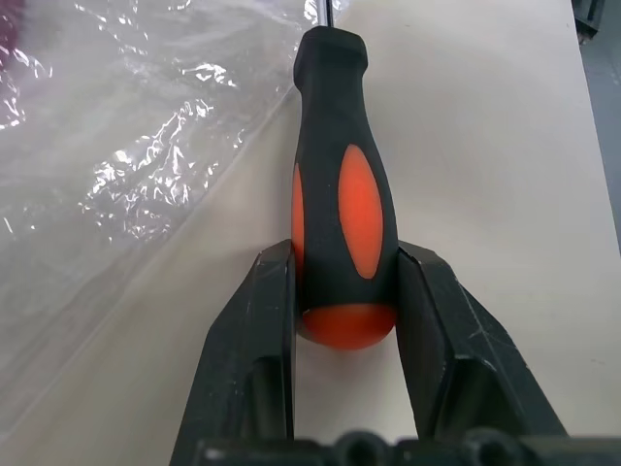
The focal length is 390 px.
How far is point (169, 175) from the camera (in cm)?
10.1
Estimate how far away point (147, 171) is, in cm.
9.8
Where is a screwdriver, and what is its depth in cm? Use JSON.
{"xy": [343, 222], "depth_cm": 8.3}
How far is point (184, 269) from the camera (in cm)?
9.5
